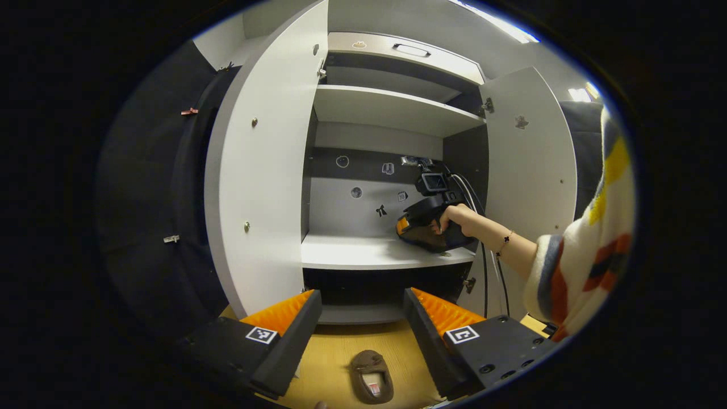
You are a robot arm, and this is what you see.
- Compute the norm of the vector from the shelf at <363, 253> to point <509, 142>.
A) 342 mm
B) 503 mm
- B
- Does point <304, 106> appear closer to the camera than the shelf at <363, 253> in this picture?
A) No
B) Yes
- B
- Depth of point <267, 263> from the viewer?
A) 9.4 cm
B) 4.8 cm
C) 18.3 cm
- C
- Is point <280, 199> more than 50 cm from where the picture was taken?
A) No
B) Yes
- A
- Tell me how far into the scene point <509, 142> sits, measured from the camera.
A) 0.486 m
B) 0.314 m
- B
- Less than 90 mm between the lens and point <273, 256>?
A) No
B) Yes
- A
